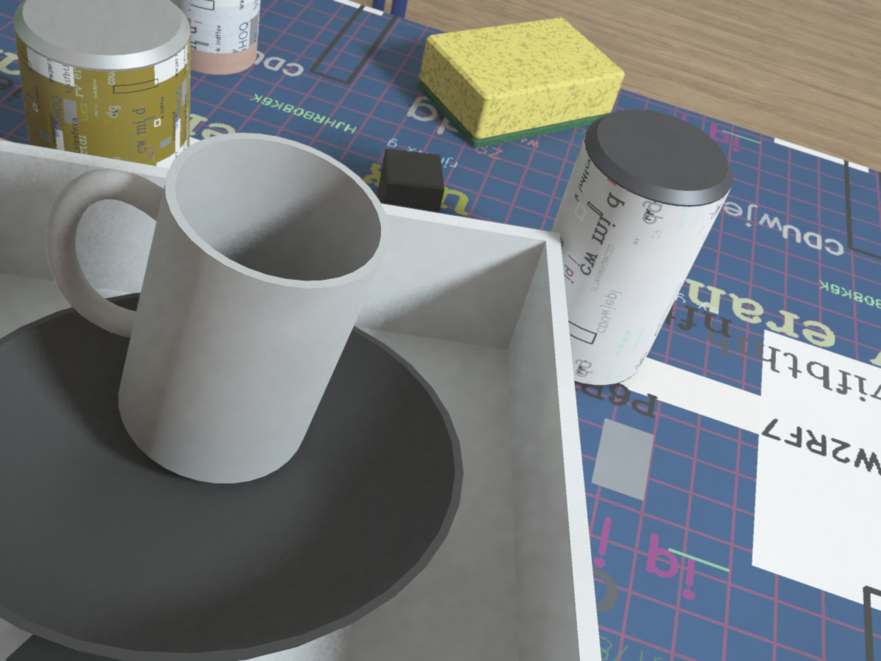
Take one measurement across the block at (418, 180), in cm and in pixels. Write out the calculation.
True span ~ 3.4 cm
Opposite edges: (381, 174), (443, 184)
Span in the image = sqrt((443 - 381)**2 + (184 - 174)**2) = 63 px
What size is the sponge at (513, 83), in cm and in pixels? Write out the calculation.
True span ~ 12.8 cm
Opposite edges: (425, 95), (620, 69)
Span in the image = sqrt((620 - 425)**2 + (95 - 69)**2) = 197 px
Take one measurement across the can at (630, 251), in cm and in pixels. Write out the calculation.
True span ~ 6.3 cm
Opposite edges: (557, 215), (684, 278)
Span in the image = sqrt((684 - 557)**2 + (278 - 215)**2) = 142 px
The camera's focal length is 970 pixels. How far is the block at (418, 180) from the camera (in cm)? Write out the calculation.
Distance from the camera = focal length * true span / span in the image = 970 * 3.4 / 63 = 52.3 cm
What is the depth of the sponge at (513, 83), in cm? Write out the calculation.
Distance from the camera = focal length * true span / span in the image = 970 * 12.8 / 197 = 63.0 cm
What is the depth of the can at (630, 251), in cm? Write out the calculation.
Distance from the camera = focal length * true span / span in the image = 970 * 6.3 / 142 = 43.0 cm
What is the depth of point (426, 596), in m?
0.38
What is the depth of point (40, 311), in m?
0.44
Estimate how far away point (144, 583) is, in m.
0.32
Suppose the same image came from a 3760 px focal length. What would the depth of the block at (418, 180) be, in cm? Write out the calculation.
Distance from the camera = focal length * true span / span in the image = 3760 * 3.4 / 63 = 202.9 cm
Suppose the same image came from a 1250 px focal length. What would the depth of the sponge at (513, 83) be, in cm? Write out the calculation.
Distance from the camera = focal length * true span / span in the image = 1250 * 12.8 / 197 = 81.2 cm
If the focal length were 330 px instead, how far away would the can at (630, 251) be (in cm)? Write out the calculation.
Distance from the camera = focal length * true span / span in the image = 330 * 6.3 / 142 = 14.6 cm
